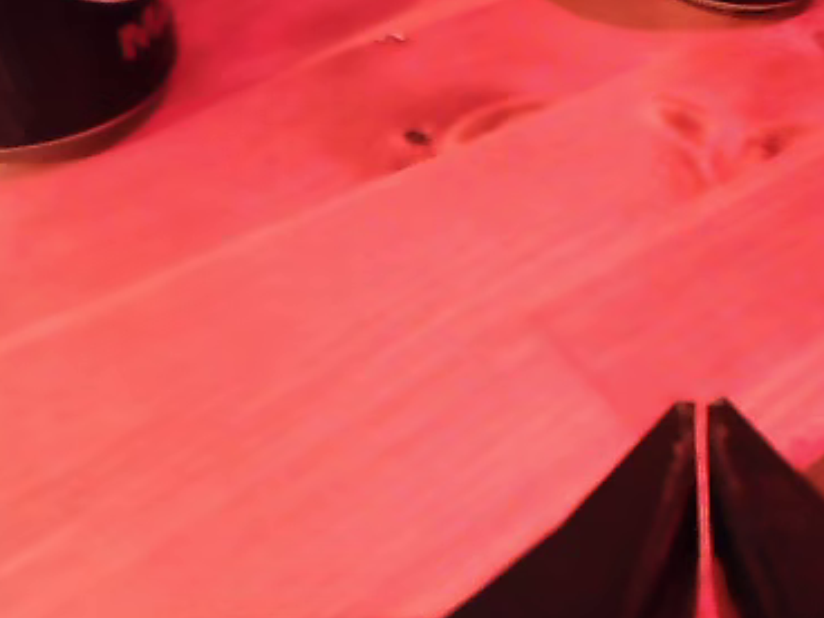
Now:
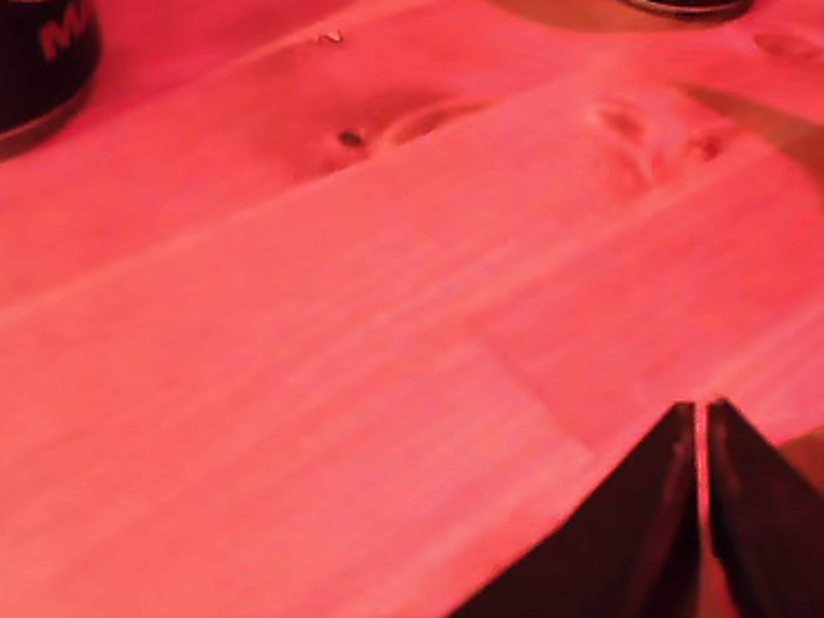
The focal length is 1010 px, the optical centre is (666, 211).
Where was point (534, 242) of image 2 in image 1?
[595, 240]
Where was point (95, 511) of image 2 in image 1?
[172, 499]
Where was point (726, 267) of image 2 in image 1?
[787, 266]
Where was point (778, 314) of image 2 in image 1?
out of view
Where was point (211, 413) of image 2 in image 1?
[283, 404]
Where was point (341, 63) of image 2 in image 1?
[406, 63]
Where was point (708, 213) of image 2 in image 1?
[769, 212]
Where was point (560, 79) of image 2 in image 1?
[621, 77]
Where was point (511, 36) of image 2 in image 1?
[572, 35]
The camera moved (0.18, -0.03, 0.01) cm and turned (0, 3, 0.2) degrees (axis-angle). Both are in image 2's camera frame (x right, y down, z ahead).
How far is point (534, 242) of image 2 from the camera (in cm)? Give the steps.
Match in image 1: (595, 240)
Lens distortion: small
Without the rotation = (595, 240) rotated by (0, -3, -0.2) degrees = (542, 240)
Shift in x = 542 - 534 = 8 px, too small to triangulate
Estimated depth ~ 23.1 cm
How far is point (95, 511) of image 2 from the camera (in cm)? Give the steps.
Match in image 1: (172, 499)
Lens distortion: small
Without the rotation = (172, 499) rotated by (0, -3, -0.2) degrees = (106, 509)
Shift in x = 106 - 95 = 11 px
Pixels from centre = 106 - 666 = -560 px
Depth = (focal length * move right - pixels from centre * move ahead) / shift = (1010 * 0.18 - (-560) * 0.01) / 11 = (181.8 - (-5.6)) / 11 = 187.4 / 11 = 17.0 cm
